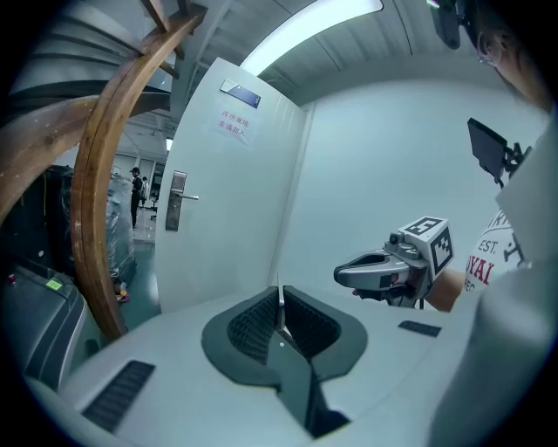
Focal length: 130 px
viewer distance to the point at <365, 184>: 700 millimeters
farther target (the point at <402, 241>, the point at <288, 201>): the point at <288, 201>
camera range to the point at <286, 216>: 1111 millimeters
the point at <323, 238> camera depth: 879 millimeters
